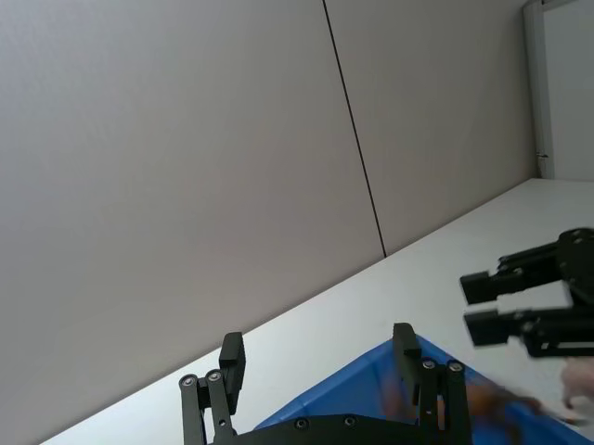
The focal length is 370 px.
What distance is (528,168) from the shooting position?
77.9cm

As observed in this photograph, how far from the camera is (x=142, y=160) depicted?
460mm

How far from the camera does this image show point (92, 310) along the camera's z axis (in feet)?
1.479

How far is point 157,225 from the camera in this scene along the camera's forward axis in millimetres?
477

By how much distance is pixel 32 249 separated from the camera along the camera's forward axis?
414 millimetres

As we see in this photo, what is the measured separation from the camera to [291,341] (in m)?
0.496

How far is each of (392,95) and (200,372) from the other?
515mm

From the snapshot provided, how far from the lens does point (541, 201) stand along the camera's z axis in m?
0.677

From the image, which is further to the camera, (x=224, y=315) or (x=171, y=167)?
(x=224, y=315)

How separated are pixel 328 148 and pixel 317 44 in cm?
15.6

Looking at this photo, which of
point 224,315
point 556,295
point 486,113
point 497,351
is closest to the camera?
point 497,351

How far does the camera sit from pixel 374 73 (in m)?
0.589

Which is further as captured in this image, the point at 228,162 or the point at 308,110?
the point at 308,110

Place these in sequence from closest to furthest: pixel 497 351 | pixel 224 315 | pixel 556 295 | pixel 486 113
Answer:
pixel 497 351 < pixel 556 295 < pixel 224 315 < pixel 486 113

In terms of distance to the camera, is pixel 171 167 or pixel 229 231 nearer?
pixel 171 167

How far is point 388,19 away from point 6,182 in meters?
0.572

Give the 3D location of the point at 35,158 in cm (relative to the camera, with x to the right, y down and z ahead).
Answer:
(-29.7, -6.6, 40.9)

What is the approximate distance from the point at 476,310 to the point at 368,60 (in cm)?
40.3

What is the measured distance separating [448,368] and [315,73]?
48.8 centimetres

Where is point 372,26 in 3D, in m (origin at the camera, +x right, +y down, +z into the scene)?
(0.117, -0.301, 0.573)

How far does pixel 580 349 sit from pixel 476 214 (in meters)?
0.605

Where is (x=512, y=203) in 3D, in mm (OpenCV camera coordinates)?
(416, -26, 705)

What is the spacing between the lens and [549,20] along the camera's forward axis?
2.101 ft
